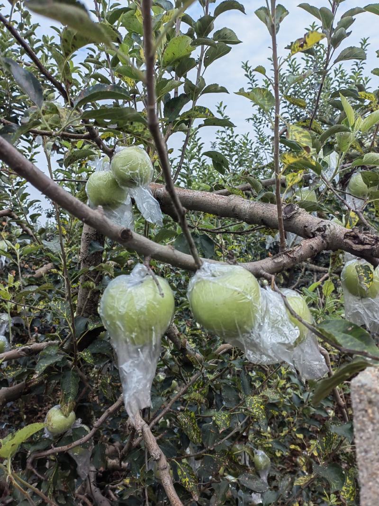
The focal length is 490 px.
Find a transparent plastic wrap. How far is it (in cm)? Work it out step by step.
Location: (137, 329)
Edge pixels: (132, 417), (138, 264)
Size in pixels = √((138 - 132)² + (417 - 264)²) = 153 px
Actual size ≈ 15.6 cm
Distance from the camera = focal length · actual size / size in pixels = 490 · 15.6 / 153 = 50.0 cm
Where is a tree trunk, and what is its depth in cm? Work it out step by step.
Location: (89, 276)
Edge pixels: (86, 317), (91, 227)
Size in pixels = √((91 - 86)² + (317 - 227)²) = 90 px
Actual size ≈ 16.7 cm
Distance from the camera = focal length · actual size / size in pixels = 490 · 16.7 / 90 = 90.9 cm
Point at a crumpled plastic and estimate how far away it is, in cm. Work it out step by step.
Location: (132, 350)
Edge pixels: (126, 276), (134, 417)
Size in pixels = √((134 - 126)² + (417 - 276)²) = 141 px
Actual size ≈ 14.5 cm
Distance from the camera = focal length · actual size / size in pixels = 490 · 14.5 / 141 = 50.4 cm
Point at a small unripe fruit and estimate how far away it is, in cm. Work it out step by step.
Location: (137, 309)
Edge pixels: (100, 312), (174, 306)
Size in pixels = √((174 - 100)² + (312 - 306)²) = 74 px
Actual size ≈ 7.5 cm
Distance from the camera = focal length · actual size / size in pixels = 490 · 7.5 / 74 = 49.7 cm
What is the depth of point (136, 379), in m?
0.49
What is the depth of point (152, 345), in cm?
50.8
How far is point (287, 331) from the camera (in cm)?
53.3
